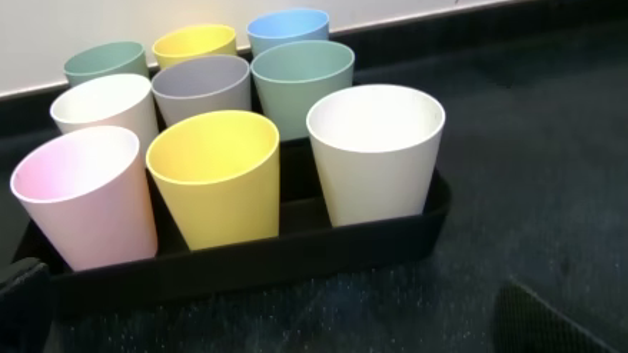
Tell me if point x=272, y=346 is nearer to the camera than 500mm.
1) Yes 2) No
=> 1
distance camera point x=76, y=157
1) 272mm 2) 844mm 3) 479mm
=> 1
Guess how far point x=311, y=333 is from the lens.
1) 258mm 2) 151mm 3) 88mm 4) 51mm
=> 1
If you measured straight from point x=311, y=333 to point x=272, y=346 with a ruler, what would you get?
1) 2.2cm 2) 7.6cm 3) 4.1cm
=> 1
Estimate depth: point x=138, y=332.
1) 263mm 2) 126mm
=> 1
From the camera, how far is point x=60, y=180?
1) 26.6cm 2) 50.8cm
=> 1
